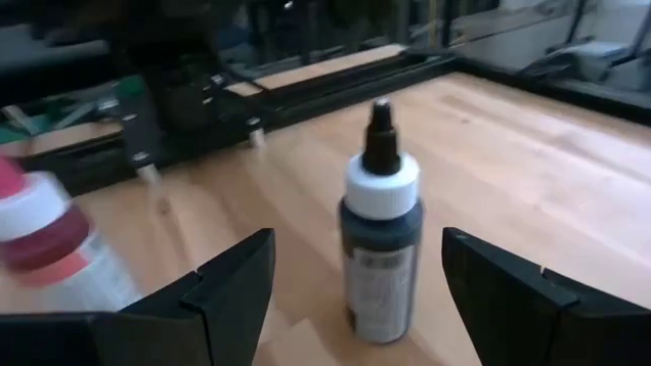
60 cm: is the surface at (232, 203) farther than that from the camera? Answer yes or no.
no
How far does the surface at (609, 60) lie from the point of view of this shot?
233.4 cm
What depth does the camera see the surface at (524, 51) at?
282.5 cm
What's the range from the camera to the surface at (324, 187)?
27.5 cm
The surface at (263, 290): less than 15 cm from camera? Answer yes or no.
yes
